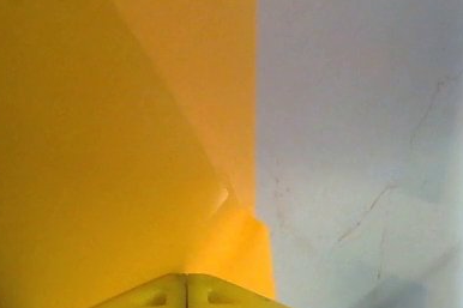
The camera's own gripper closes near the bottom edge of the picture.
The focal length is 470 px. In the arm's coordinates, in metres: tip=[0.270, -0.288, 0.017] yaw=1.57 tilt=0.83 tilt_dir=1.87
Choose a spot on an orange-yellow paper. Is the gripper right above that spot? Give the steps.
Orange-yellow paper: at (65, 167)
Spot straight below the gripper: (185, 298)
Gap right in the image ≈ -0.026 m
Gap up in the image ≈ 0.034 m
Image right, in the arm's axes = (cos(yaw), sin(yaw)) = (cos(1.57), sin(1.57)) = (0.001, 1.000)
Image up, in the arm's axes = (-sin(yaw), cos(yaw)) = (-1.000, 0.001)
Move = gap right × image right + gap up × image up = -0.026 × (0.001, 1.000) + 0.034 × (-1.000, 0.001) = (-0.034, -0.026) m
Goal = tip + move = (0.270, -0.288) + (-0.034, -0.026) = (0.236, -0.314) m
Length of the move = √((-0.034)² + (-0.026)²) = 0.043 m
Lined up (within 0.02 m)? 0.043 ≥ 0.02, so no
